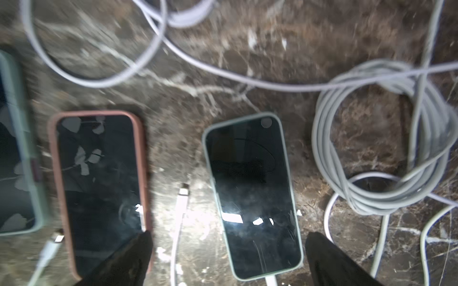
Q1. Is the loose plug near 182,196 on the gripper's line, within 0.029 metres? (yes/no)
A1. No

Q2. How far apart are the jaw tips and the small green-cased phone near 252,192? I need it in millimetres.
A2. 62

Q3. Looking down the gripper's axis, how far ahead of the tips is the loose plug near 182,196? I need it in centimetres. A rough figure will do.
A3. 6

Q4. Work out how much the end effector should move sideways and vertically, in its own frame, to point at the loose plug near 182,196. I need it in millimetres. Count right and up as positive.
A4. -44, -22

